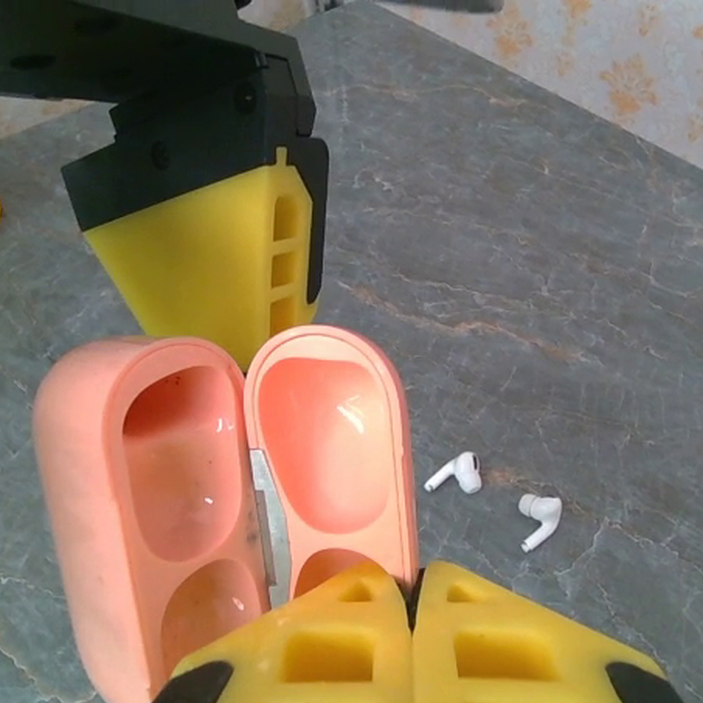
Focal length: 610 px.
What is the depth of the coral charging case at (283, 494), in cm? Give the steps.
True span ≈ 4.9 cm
Edge pixels: (56, 543), (412, 468)
Span in the image = √((412 − 56)² + (543 − 468)²) = 364 px
Depth = focal length × true span ÷ span in the image = 610 × 4.9 ÷ 364 = 8.2 cm
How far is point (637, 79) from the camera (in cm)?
52.3
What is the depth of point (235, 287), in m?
0.134
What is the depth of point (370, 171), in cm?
51.9
